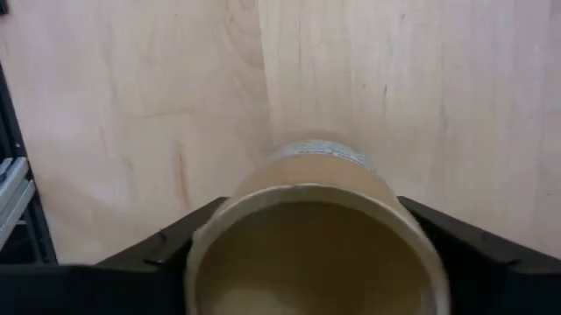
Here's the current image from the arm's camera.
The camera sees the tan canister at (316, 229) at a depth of 71mm.
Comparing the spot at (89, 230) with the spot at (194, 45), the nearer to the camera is the spot at (194, 45).
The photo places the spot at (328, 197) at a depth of 65mm.
